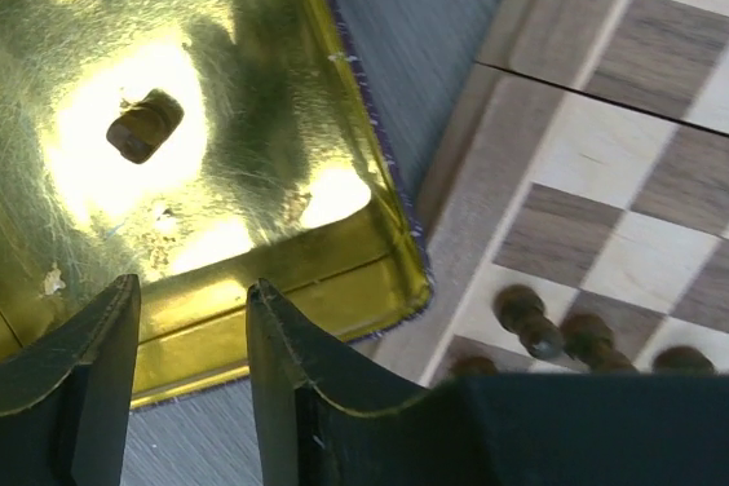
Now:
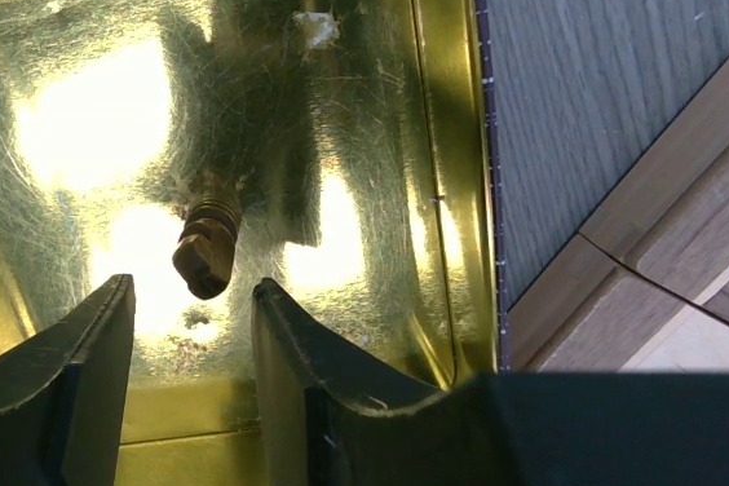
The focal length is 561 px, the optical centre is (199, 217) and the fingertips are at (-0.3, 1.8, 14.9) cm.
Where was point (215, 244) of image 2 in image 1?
[139, 120]
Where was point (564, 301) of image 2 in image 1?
[468, 120]
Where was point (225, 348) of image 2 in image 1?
[190, 235]
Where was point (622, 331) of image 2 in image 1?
[519, 130]
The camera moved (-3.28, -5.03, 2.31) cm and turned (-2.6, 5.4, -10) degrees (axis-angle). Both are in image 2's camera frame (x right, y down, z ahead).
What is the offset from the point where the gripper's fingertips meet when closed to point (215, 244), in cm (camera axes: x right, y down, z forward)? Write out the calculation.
Same point in image 1: (139, 120)
Lens distortion: small
Without the rotation = (139, 120) rotated by (2.6, -5.4, 10) degrees = (105, 78)
Shift in y = 78 − 244 = -166 px
Pixels from centre = 78 − 217 = -139 px
Depth = (focal length × move down − pixels from centre × move ahead) / shift = (561 × (-5.03) − (-139) × 2.31) / (-166) = (-2821.83 − (-321.09)) / (-166) = -2500.74 / (-166) = 15.1 cm
Right of the camera = (x − centre x) × depth / focal length = (215 − 199) × 15.1 / 561 = 0.4 cm
Down from the camera = (y − centre y) × depth / focal length = (244 − 217) × 15.1 / 561 = 0.7 cm
From the fingertips = (right, down, depth) − fingertips = (0.4, 0.7, 15.1) − (-0.3, 1.8, 14.9) = (0.7, -1.1, 0.2) cm
If I closed now, would that point be between the fingertips? maybe
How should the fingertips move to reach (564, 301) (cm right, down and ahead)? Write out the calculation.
Same point in image 1: (468, 120)
Lens distortion: small
Without the rotation = (468, 120) rotated by (2.6, -5.4, 10) degrees = (422, 140)
Shift in y = 140 − 301 = -161 px
Pixels from centre = 140 − 217 = -77 px
Depth = (focal length × move down − pixels from centre × move ahead) / shift = (561 × (-5.03) − (-77) × 2.31) / (-161) = (-2821.83 − (-177.87)) / (-161) = -2643.96 / (-161) = 16.4 cm
Right of the camera = (x − centre x) × depth / focal length = (564 − 199) × 16.4 / 561 = 10.7 cm
Down from the camera = (y − centre y) × depth / focal length = (301 − 217) × 16.4 / 561 = 2.5 cm
From the fingertips = (right, down, depth) − fingertips = (10.7, 2.5, 16.4) − (-0.3, 1.8, 14.9) = (11.0, 0.7, 1.5) cm
If I closed now, would that point be between the fingertips? no
